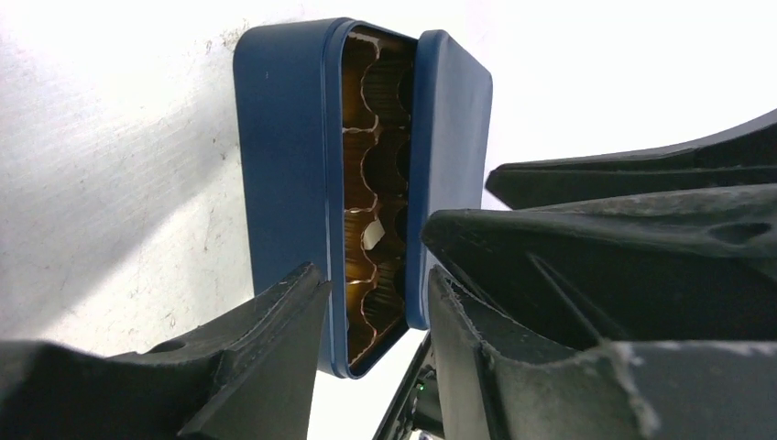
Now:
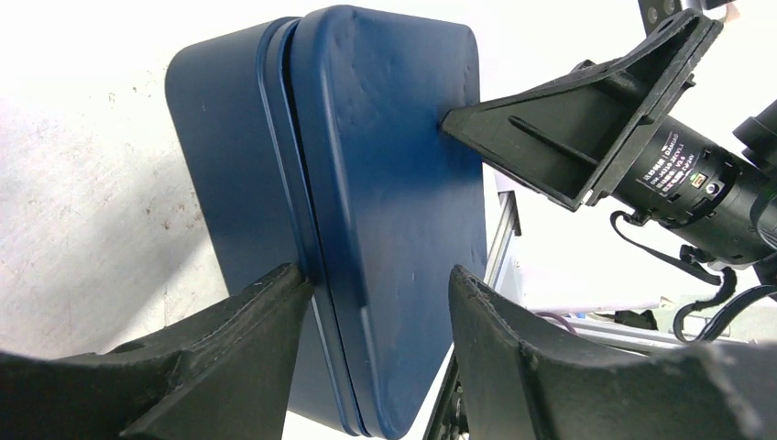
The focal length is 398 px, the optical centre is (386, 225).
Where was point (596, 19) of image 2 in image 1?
[577, 76]
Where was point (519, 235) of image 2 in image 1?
hidden
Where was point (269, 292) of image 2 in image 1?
on the gripper
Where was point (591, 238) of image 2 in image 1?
hidden
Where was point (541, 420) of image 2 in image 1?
on the gripper
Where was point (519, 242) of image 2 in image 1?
hidden
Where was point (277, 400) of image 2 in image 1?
on the gripper
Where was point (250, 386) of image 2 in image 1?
on the gripper
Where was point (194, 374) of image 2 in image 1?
on the gripper
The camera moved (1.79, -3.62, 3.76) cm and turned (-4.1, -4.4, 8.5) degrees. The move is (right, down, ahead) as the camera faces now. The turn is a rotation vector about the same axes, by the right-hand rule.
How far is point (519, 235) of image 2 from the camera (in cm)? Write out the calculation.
Same point in image 1: hidden, so can't triangulate
Estimated depth ≈ 66.1 cm
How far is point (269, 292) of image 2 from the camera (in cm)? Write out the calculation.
Same point in image 1: it moves with the camera, so can't triangulate
Estimated depth ≈ 10.9 cm
